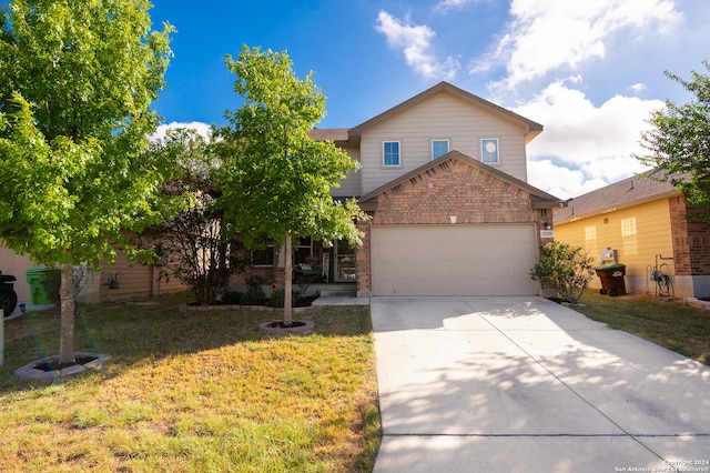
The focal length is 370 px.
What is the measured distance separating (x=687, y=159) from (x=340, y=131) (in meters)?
11.9

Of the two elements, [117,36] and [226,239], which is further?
[226,239]

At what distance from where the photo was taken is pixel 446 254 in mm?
11289

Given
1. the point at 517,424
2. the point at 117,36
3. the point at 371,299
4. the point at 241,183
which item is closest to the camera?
the point at 517,424

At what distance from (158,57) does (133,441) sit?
574 cm

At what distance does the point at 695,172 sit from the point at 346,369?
10.2m

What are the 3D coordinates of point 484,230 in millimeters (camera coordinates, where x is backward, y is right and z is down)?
(-11297, 4000, -189)

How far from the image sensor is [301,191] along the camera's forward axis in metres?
7.05

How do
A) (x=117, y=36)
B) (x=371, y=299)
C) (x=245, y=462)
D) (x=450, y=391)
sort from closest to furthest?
(x=245, y=462)
(x=450, y=391)
(x=117, y=36)
(x=371, y=299)

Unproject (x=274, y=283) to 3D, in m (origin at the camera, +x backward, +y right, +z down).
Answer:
(-12.59, -2.77, 1.63)

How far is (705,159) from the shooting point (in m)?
8.87

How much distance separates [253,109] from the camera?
284 inches

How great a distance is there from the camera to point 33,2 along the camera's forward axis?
492 cm

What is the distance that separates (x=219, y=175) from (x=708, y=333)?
10.3m

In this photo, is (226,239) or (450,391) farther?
(226,239)

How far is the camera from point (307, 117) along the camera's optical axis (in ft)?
24.5

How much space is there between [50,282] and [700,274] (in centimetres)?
1925

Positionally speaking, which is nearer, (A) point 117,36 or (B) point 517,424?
(B) point 517,424

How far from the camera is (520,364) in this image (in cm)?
530

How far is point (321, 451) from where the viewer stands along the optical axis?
308cm

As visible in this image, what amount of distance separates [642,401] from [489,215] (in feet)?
24.9

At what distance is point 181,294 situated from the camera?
1445cm

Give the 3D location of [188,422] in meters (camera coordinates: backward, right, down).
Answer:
(-3.57, -1.63, 1.82)
